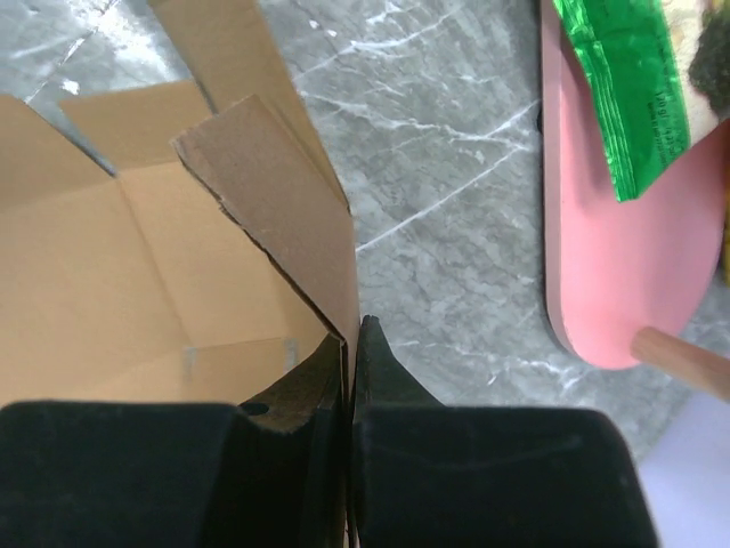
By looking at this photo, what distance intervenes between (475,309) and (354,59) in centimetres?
19.0

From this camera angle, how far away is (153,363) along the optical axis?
22.2 cm

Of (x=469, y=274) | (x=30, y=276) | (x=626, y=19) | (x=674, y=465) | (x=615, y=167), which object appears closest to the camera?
(x=30, y=276)

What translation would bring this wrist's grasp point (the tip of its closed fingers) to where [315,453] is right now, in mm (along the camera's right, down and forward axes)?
(-2, 4, -94)

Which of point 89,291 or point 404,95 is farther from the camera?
point 404,95

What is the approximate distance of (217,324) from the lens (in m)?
0.23

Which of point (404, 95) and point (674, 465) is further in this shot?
point (674, 465)

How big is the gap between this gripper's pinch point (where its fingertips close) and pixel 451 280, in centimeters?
17.9

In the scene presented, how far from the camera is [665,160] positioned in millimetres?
244

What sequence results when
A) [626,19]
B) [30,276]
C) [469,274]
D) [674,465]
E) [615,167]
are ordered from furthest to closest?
1. [674,465]
2. [469,274]
3. [615,167]
4. [626,19]
5. [30,276]

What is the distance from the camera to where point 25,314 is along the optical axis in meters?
0.20

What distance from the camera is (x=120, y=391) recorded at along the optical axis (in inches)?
8.61

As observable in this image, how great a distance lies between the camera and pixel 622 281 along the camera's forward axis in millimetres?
347

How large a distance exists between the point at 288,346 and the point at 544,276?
21.5 cm

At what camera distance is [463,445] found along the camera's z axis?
32 millimetres

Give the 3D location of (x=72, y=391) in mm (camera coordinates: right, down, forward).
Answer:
(-144, 57, 212)

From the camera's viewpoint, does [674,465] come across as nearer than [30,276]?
No

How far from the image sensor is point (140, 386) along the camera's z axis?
0.22 m

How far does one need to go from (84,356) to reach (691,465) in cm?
58.5

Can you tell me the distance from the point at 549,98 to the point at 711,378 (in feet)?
0.75

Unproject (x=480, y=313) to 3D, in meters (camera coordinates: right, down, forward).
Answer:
(0.080, 0.031, 0.337)

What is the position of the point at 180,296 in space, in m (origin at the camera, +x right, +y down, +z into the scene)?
(-0.096, 0.012, 0.223)

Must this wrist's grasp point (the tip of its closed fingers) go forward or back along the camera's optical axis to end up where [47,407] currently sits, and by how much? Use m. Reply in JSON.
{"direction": "back", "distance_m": 0.115}

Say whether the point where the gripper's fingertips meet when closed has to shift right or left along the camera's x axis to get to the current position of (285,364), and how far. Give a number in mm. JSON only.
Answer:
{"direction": "left", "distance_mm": 42}

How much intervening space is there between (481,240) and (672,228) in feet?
0.54

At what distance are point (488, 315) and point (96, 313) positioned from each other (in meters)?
0.25

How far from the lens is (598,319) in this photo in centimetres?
34.9
